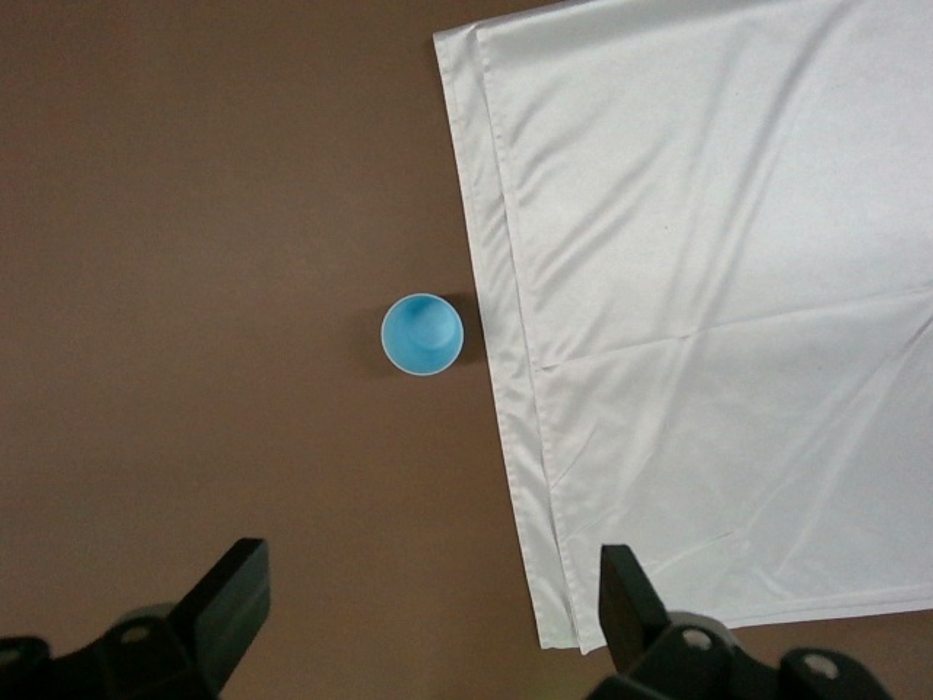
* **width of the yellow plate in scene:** Yellow plate not found
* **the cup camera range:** 58.7 cm
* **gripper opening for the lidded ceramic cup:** Not visible
